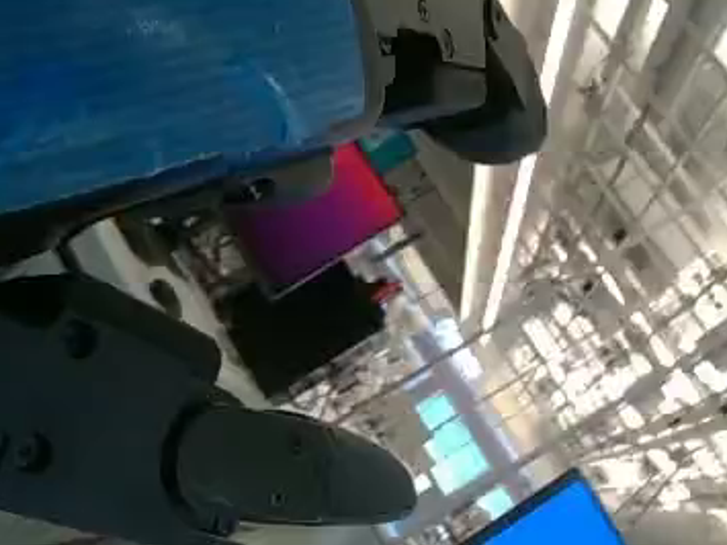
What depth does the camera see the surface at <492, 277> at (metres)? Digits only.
5.73
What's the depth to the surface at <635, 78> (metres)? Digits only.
4.33
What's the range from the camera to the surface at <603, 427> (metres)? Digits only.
5.73
